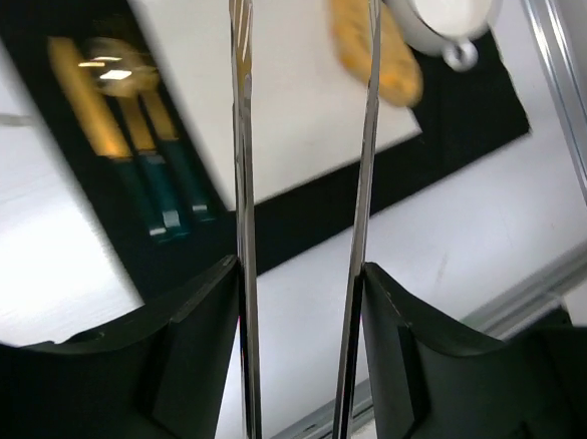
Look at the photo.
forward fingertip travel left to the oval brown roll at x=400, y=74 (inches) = 10.1
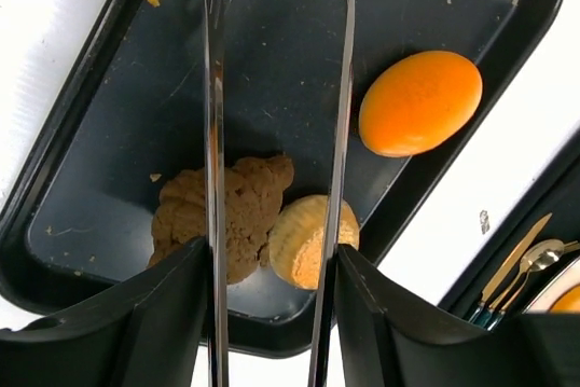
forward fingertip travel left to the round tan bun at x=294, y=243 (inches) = 2.6
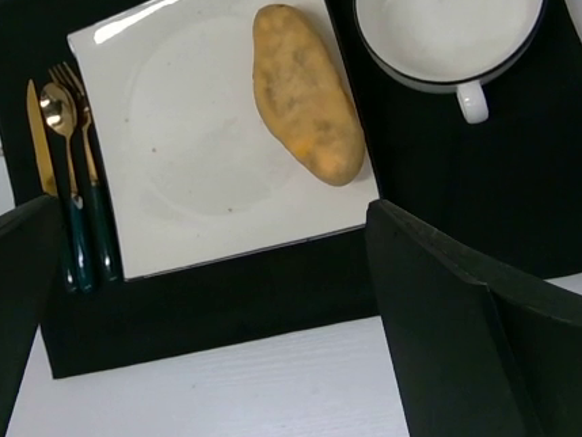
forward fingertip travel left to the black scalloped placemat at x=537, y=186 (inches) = 4.3
